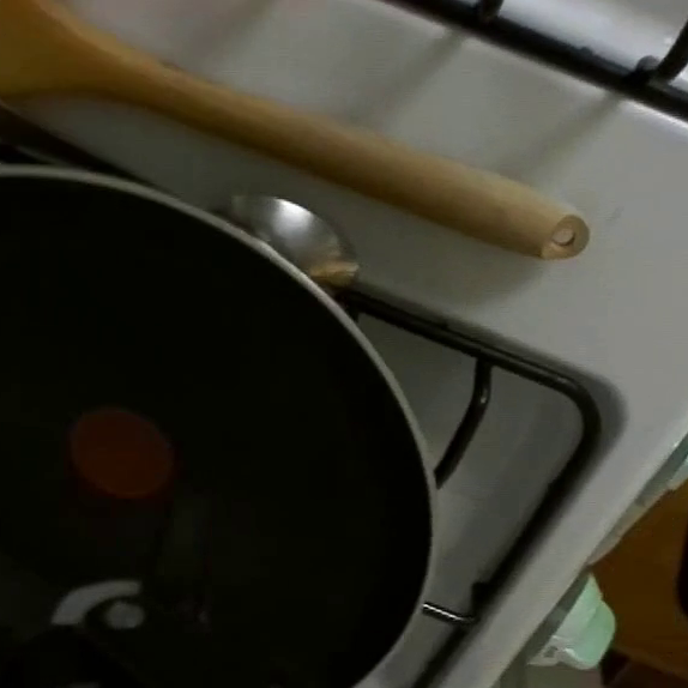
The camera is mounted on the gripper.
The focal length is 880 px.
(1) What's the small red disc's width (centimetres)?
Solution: 4.7
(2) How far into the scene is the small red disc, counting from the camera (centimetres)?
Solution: 37.5
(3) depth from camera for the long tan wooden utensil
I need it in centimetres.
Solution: 30.7
